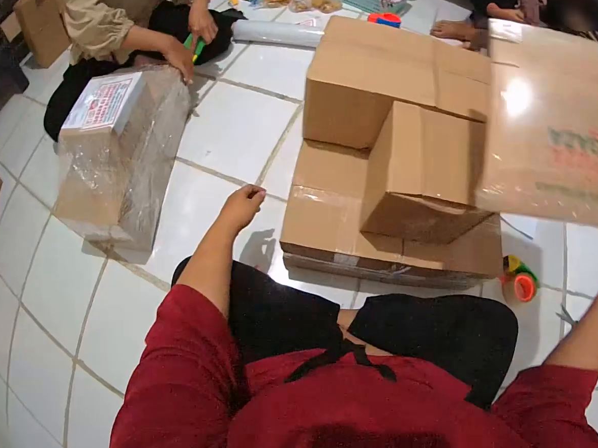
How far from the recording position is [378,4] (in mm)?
1015

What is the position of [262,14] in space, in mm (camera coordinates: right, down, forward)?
(-196, -808, 1036)

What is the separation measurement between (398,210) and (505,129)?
0.22 metres

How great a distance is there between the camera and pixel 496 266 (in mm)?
548

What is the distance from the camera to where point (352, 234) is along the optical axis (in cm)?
55.1

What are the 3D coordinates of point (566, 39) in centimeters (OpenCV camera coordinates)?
(35.8, -26.5, 25.9)

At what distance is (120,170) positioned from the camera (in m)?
0.55

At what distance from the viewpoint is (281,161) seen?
80.2 cm

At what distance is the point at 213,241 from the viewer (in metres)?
0.46

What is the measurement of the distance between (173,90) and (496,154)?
741 millimetres

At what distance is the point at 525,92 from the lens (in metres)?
0.29

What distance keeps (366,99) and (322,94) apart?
76 mm

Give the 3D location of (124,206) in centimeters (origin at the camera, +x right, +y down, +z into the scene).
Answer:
(-36.2, -2.8, 56.8)

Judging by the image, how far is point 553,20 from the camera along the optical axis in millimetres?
748

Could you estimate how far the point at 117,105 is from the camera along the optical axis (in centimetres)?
52.2

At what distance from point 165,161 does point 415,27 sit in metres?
1.08
